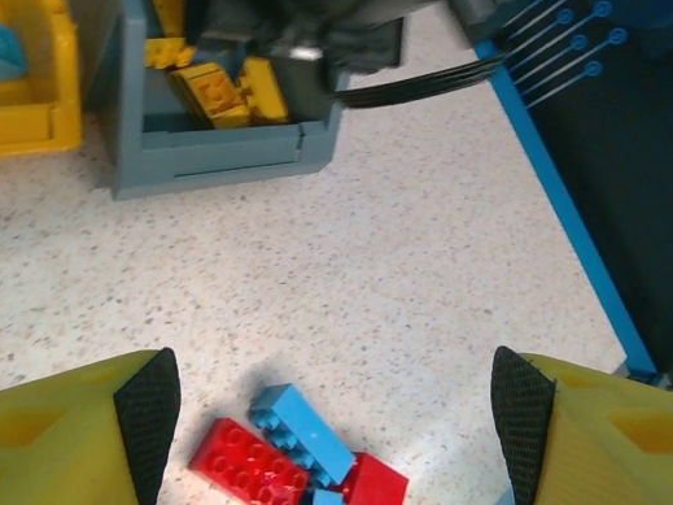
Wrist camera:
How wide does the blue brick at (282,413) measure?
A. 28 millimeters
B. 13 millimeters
A
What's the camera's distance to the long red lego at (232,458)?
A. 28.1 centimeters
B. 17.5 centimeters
A
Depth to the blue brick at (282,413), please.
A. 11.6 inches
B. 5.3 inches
A
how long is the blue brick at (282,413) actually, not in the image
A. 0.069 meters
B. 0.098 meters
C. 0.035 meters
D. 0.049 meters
A
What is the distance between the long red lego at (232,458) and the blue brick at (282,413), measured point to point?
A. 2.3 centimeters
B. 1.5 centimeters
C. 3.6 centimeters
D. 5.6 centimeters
C
